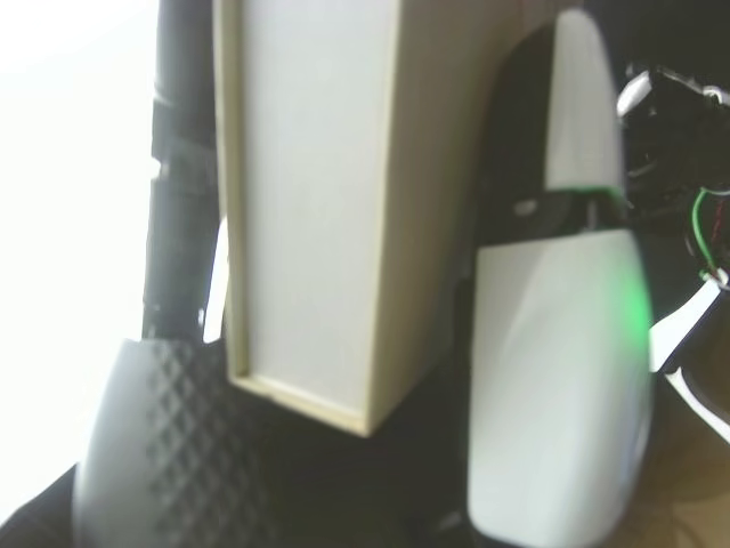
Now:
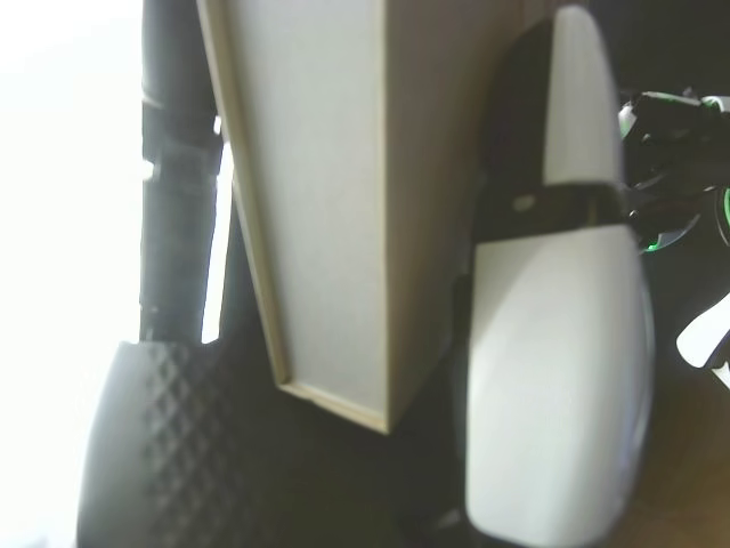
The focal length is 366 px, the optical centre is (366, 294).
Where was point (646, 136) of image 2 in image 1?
[652, 113]
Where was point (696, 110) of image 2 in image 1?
[699, 98]
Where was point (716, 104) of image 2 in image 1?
[715, 96]
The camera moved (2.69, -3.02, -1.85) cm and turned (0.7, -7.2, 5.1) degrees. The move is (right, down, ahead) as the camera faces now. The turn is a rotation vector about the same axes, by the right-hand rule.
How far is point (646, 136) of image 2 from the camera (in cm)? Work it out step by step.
Same point in image 1: (652, 113)
Lens distortion: too large to triangulate
Depth ≈ 22.7 cm
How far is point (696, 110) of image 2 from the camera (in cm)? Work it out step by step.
Same point in image 1: (699, 98)
Lens distortion: too large to triangulate
Depth ≈ 22.4 cm
